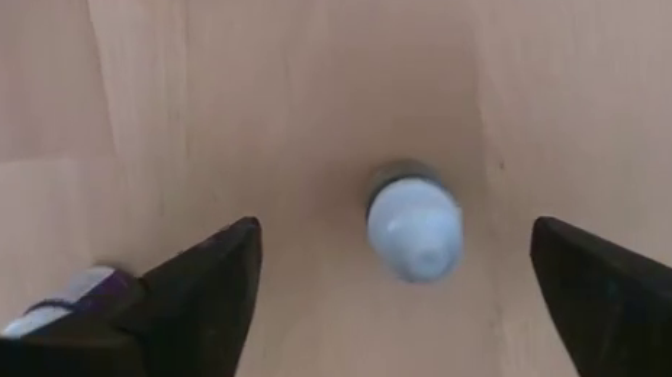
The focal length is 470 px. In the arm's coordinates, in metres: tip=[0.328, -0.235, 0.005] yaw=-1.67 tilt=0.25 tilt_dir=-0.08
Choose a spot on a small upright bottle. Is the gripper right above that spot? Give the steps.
Small upright bottle: pixel (414, 225)
Going straight down, the gripper lands at: (390, 247)
Gap right in the image ≈ 0.002 m
Gap up in the image ≈ 0.011 m
Image right, in the arm's axes = (cos(yaw), sin(yaw)) = (cos(-1.67), sin(-1.67)) = (-0.099, -0.995)
Image up, in the arm's axes = (-sin(yaw), cos(yaw)) = (0.995, -0.099)
Move = gap right × image right + gap up × image up = 0.002 × (-0.099, -0.995) + 0.011 × (0.995, -0.099) = (0.011, -0.003) m
Goal = tip + move = (0.328, -0.235) + (0.011, -0.003) = (0.339, -0.238) m
Length of the move = √(0.011² + (-0.003)²) = 0.011 m
Lined up (within 0.02 m)? 0.011 < 0.02, so yes
